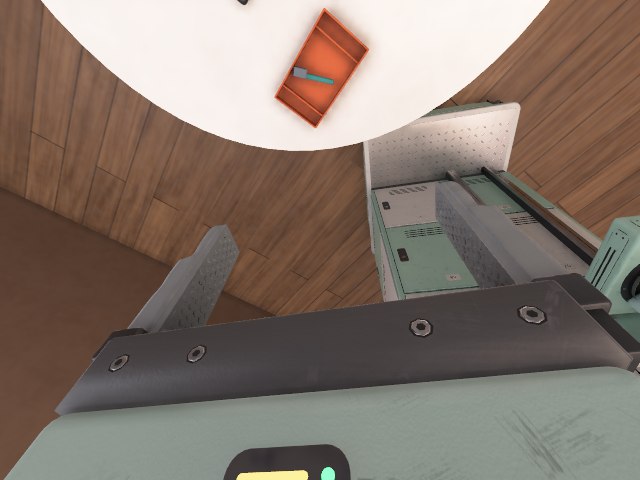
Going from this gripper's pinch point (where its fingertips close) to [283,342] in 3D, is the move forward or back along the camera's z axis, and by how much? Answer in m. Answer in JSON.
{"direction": "back", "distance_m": 0.090}

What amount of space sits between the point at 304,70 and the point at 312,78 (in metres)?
0.020

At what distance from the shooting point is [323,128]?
54.0 centimetres

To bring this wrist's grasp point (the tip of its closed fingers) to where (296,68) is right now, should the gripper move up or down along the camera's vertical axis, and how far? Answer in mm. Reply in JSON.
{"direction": "up", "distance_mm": 272}

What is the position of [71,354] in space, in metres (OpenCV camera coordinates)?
(-1.041, 0.480, 1.174)

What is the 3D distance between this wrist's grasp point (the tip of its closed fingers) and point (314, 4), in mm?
453

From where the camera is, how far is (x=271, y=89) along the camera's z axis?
0.504 m

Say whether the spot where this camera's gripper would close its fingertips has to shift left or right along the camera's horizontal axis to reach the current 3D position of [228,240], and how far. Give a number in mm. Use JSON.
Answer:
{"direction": "left", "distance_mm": 55}

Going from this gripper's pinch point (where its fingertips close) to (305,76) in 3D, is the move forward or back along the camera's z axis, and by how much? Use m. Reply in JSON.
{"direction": "forward", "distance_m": 0.317}

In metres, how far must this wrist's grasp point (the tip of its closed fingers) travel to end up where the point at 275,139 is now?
0.454

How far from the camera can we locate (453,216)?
11.9cm

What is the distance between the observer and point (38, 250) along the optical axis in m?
1.361

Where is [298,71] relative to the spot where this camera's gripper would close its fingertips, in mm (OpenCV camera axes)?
(-40, -269, 311)

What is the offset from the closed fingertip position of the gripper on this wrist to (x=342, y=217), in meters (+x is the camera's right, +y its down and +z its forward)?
(0.116, -0.110, 1.347)

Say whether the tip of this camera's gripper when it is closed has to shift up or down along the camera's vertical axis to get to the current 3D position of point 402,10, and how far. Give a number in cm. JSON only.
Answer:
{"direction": "up", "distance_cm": 34.6}

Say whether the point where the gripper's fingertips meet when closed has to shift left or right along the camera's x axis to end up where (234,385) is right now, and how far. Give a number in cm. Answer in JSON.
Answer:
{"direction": "left", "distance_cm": 2.2}

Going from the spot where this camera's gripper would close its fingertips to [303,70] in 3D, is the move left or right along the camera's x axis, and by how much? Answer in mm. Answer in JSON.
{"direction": "left", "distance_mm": 32}

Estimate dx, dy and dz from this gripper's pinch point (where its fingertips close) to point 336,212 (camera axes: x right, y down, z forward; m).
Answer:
(0.083, -0.135, 1.331)

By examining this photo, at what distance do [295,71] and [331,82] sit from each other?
0.064m
